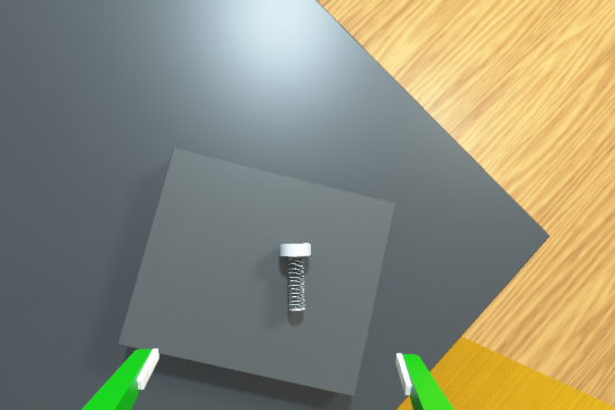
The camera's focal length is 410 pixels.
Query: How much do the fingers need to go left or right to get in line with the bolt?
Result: right 0.5 cm
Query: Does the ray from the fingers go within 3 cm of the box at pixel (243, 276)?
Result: nope
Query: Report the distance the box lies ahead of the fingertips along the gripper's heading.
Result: 12.7 cm
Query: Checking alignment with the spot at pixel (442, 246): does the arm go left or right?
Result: right
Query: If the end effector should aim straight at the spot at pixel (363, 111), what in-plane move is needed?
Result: right 6.3 cm and up 7.9 cm
